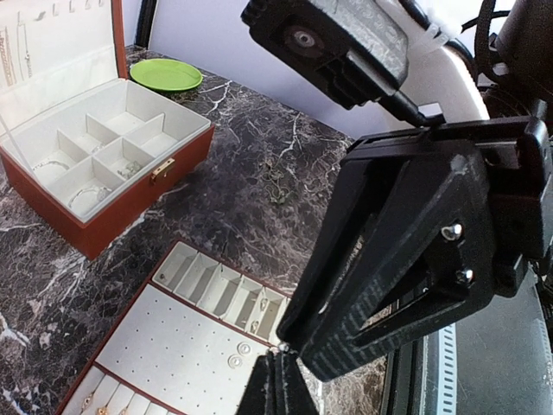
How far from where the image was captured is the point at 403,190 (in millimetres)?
88

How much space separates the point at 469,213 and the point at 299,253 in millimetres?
291

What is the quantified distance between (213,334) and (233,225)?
0.491 feet

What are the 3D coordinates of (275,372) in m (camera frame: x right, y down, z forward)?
(0.002, 0.048, 0.078)

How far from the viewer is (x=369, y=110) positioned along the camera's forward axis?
65.6cm

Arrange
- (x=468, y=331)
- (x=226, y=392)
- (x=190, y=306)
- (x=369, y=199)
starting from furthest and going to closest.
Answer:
(x=468, y=331), (x=190, y=306), (x=226, y=392), (x=369, y=199)

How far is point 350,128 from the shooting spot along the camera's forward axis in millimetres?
700

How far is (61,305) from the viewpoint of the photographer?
222 millimetres

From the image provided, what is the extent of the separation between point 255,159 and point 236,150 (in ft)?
0.110

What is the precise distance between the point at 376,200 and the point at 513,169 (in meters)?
0.055

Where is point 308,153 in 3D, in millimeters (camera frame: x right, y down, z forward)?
(70, -99, 528)

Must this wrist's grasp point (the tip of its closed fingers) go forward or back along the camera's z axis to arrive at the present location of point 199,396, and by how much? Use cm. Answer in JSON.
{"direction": "forward", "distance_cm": 10.7}

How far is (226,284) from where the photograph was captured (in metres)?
0.282

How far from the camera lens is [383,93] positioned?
0.084 m

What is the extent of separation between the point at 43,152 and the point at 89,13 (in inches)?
7.86

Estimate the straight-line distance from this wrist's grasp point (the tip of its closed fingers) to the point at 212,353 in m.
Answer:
0.160

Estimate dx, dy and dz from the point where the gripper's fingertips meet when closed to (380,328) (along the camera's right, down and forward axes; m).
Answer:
(0.037, -0.012, 0.001)

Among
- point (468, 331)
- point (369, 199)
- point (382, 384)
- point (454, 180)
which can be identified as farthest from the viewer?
point (468, 331)

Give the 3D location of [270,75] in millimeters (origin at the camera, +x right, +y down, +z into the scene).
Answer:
(4, -327, 683)

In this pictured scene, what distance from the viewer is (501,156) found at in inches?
3.06

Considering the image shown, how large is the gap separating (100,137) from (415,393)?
0.522m

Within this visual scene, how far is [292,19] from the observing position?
0.078 meters

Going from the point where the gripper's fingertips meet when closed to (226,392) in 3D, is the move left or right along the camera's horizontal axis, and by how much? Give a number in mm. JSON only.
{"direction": "left", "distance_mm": 37}

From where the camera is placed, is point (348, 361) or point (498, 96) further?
point (498, 96)

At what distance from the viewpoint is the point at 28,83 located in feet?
0.838

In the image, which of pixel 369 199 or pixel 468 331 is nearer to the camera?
pixel 369 199
